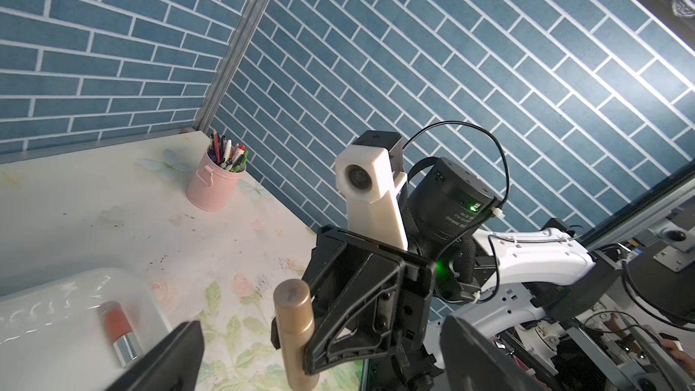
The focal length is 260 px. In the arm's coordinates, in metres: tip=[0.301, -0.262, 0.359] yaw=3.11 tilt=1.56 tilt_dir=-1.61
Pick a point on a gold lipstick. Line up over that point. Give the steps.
Gold lipstick: at (294, 329)
Where the gripper would land: below the picture
Error right in the picture ≈ 0.009 m
Error up in the picture ≈ 0.022 m
Picture right, in the arm's axes = (cos(yaw), sin(yaw)) = (cos(3.11), sin(3.11)) = (-1.000, 0.032)
Picture up, in the arm's axes = (-sin(yaw), cos(yaw)) = (-0.032, -1.000)
Move = error right · picture right + error up · picture up = 0.009 · (-1.000, 0.032) + 0.022 · (-0.032, -1.000) = (-0.010, -0.022) m
Target = tip + move = (0.301, -0.262) + (-0.010, -0.022) = (0.291, -0.284) m
Distance to move = √((-0.010)² + (-0.022)²) = 0.024 m
Lined up already (within 0.02 m)? 0.024 ≥ 0.02, so no
